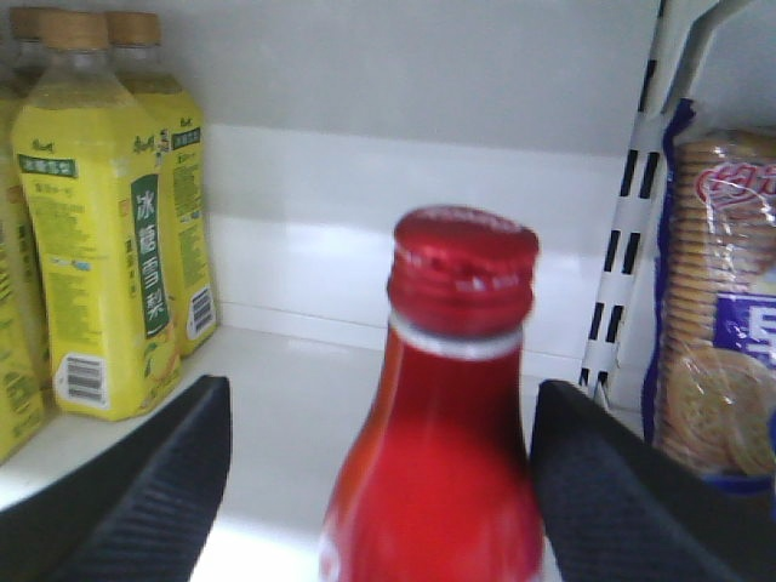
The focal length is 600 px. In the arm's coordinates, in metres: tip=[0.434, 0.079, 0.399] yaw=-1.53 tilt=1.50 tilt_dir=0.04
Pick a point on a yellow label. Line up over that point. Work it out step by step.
Yellow label: at (87, 158)
Going straight down, the gripper lands at: (388, 422)
Error right in the picture ≈ -0.141 m
Error up in the picture ≈ 0.189 m
Picture right, in the arm's axes = (cos(yaw), sin(yaw)) = (cos(-1.53), sin(-1.53)) = (0.041, -0.999)
Picture up, in the arm's axes = (-sin(yaw), cos(yaw)) = (0.999, 0.041)
Move = error right × picture right + error up × picture up = -0.141 × (0.041, -0.999) + 0.189 × (0.999, 0.041) = (0.183, 0.149) m
Target = tip + move = (0.434, 0.079) + (0.183, 0.149) = (0.617, 0.228) m
Distance to move = √(0.183² + 0.149²) = 0.236 m
Lined up already (within 0.02 m)? 0.236 ≥ 0.02, so no
